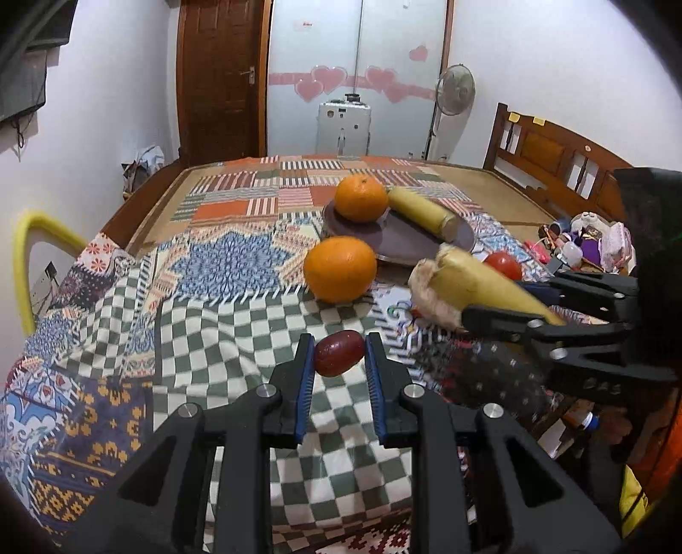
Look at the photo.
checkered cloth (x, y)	(239,336)
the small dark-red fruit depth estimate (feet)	0.4
